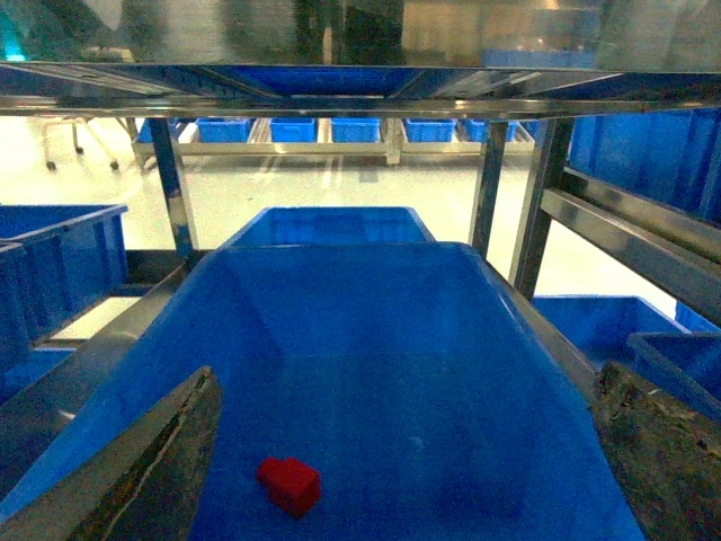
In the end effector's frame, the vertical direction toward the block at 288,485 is down.
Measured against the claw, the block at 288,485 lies left.
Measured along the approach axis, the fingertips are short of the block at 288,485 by 7 inches.
